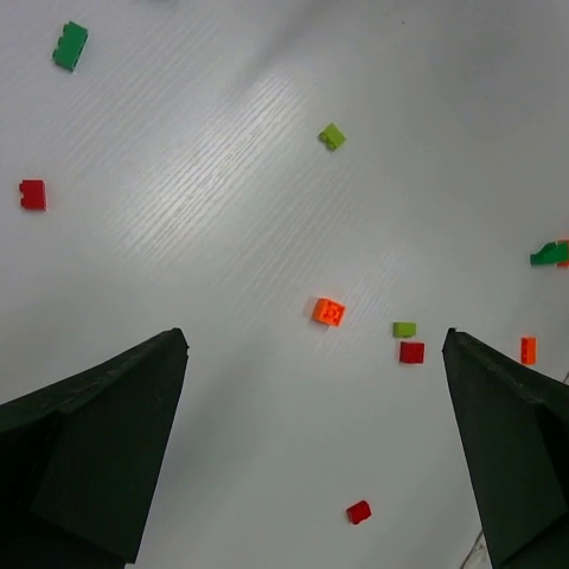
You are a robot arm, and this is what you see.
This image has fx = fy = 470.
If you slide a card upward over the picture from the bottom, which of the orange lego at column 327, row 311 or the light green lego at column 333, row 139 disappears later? the light green lego
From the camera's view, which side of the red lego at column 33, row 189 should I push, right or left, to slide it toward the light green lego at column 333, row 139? left
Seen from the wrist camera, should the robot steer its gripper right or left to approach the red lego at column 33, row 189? left
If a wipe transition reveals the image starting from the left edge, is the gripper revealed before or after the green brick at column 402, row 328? before
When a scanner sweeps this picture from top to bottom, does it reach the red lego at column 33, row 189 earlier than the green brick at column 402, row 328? yes
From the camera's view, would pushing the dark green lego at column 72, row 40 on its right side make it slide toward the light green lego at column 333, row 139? no
